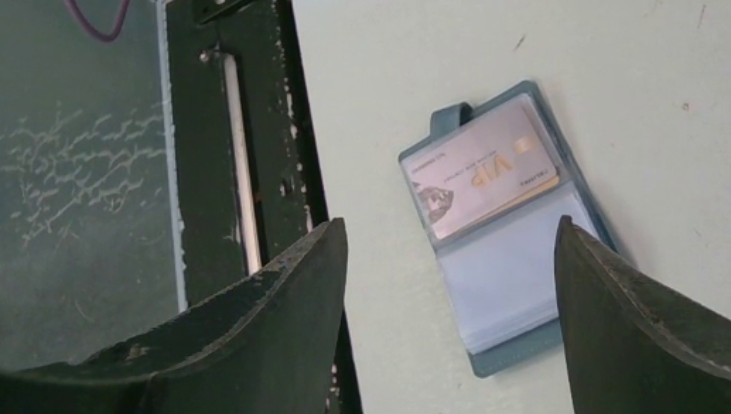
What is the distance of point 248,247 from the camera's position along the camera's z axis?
473 mm

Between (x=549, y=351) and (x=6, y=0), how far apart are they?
0.72 meters

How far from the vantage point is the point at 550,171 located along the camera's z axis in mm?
353

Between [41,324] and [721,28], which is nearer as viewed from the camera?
[721,28]

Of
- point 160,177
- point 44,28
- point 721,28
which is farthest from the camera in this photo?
point 44,28

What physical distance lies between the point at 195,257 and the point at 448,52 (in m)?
0.25

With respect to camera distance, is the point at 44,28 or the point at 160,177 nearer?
the point at 160,177

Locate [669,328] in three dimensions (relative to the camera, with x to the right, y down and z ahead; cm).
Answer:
(4.2, 1.7, 8.0)

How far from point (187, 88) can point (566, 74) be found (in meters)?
0.33

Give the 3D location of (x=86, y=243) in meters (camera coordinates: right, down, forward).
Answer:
(-0.238, 0.031, 0.570)

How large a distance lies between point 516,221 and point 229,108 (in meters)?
0.27

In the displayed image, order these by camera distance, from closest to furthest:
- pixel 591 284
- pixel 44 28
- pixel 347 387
pixel 591 284, pixel 347 387, pixel 44 28

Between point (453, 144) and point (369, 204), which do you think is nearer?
point (453, 144)

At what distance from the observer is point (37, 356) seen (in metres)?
0.57

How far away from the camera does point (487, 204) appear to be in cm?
36.9

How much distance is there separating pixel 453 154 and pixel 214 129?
0.22 meters

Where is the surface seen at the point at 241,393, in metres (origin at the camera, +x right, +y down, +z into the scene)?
(-0.015, 0.023, 0.080)

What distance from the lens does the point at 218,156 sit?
508 mm

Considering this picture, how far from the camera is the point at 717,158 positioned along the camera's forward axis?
0.31 m

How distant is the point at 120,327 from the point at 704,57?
0.47 meters

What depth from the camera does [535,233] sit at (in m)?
0.35

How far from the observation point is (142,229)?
53.6 centimetres

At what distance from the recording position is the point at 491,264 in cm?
35.8
